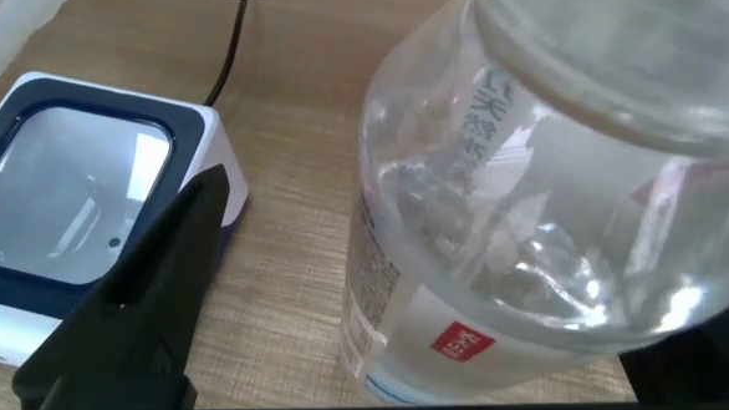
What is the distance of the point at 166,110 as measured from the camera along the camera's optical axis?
0.18m

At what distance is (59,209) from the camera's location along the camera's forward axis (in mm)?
153

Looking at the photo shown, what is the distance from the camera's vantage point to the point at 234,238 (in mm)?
219

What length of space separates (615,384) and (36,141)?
28.2 cm

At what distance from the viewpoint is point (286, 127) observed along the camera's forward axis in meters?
0.26

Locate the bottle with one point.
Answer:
[518, 223]

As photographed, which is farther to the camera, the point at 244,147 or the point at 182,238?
the point at 244,147

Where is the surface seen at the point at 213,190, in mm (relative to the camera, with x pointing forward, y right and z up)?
(109, -41, 4)

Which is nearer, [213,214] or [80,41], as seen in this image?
[213,214]

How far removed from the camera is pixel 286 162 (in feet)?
0.81

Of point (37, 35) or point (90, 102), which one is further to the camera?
point (37, 35)

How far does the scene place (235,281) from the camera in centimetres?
20.6

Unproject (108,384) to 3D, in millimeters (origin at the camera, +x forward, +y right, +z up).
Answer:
(62, -40, -28)

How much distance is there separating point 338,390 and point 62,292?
11.8 centimetres

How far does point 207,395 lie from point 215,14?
0.28 m

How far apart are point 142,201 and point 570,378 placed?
0.21m

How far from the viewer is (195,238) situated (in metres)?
0.10

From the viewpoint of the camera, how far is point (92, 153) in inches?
6.47
